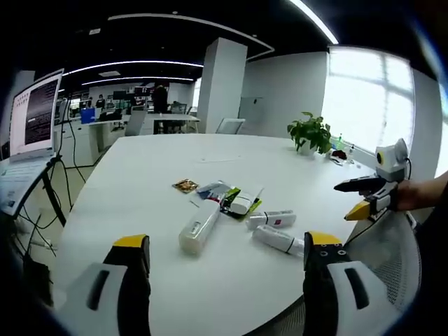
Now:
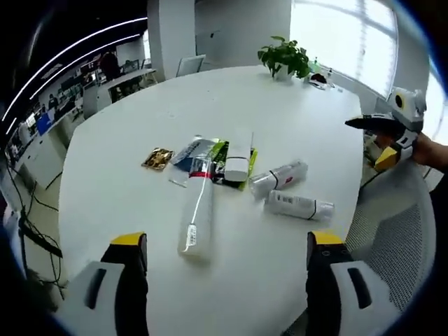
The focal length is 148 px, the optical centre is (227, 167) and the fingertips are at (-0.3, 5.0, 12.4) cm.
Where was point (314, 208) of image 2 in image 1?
[291, 241]
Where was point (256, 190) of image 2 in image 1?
[250, 222]
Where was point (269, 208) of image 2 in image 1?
[255, 236]
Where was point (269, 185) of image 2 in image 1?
[260, 221]
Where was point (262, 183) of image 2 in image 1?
[255, 218]
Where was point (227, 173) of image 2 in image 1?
[232, 206]
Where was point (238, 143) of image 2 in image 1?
[247, 190]
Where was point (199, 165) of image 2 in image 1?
[215, 196]
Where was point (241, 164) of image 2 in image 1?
[244, 202]
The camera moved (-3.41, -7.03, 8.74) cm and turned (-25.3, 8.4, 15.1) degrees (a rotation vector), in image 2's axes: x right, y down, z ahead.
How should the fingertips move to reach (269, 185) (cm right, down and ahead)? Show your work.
Match in image 1: (260, 221)
Lens distortion: too large to triangulate
Depth ≈ 24.0 cm
Right of the camera = (x - centre x) * depth / focal length = (269 - 227) * 24.0 / 148 = 6.8 cm
Down from the camera = (y - centre y) * depth / focal length = (185 - 167) * 24.0 / 148 = 2.9 cm
From the fingertips = (right, down, depth) - fingertips = (6.8, 2.9, 24.0) - (-0.3, 5.0, 12.4) = (7.1, -2.1, 11.6) cm
Is that point where the fingertips would close? no
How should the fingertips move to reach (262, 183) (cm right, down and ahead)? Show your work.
Match in image 1: (255, 218)
Lens distortion: too large to triangulate
Depth ≈ 23.9 cm
Right of the camera = (x - centre x) * depth / focal length = (262 - 227) * 23.9 / 148 = 5.7 cm
Down from the camera = (y - centre y) * depth / focal length = (183 - 167) * 23.9 / 148 = 2.6 cm
From the fingertips = (right, down, depth) - fingertips = (5.7, 2.6, 23.9) - (-0.3, 5.0, 12.4) = (6.0, -2.4, 11.5) cm
Is that point where the fingertips would close? no
